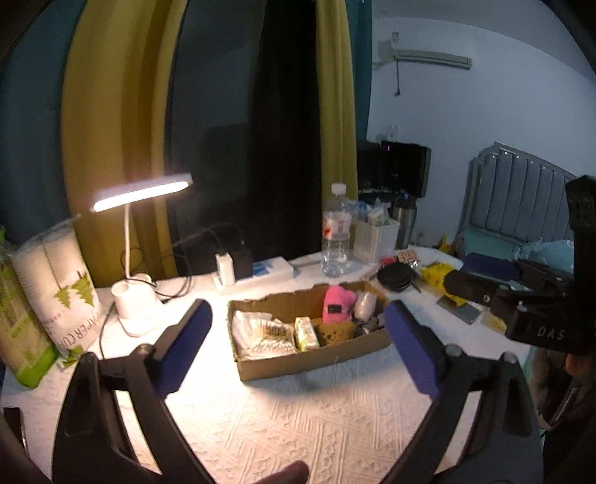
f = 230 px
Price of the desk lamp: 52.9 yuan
What distance is the shallow cardboard box located at column 317, row 359 from the camera at? Answer in a sentence.

The camera is 292 mm from the shallow cardboard box located at column 317, row 359.

how far away is the pink plush located at column 336, row 303 from the camera in this shot
Answer in a sentence.

The camera is 381 mm from the pink plush located at column 336, row 303.

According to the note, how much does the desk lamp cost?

52.9 yuan

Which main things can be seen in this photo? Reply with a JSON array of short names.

["desk lamp", "open cardboard box", "pink plush", "plastic bottle", "white basket", "bag of cups", "power strip", "yellow curtains", "white tablecloth", "black gripper"]

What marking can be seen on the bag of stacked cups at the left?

It has green tree shapes printed on it.

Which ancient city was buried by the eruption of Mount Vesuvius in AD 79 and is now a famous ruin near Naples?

Pompeii

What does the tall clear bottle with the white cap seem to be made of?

Clear plastic

